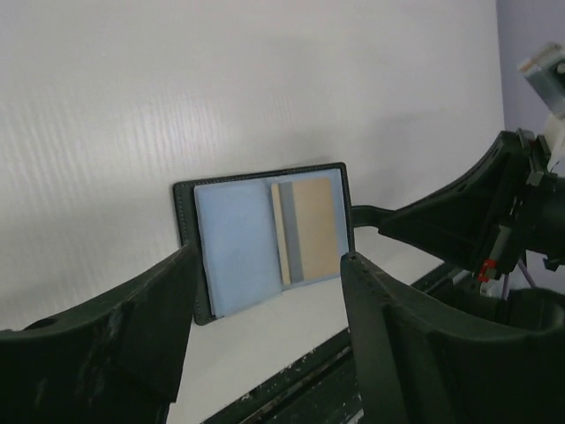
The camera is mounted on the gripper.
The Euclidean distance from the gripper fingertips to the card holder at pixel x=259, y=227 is 13cm.
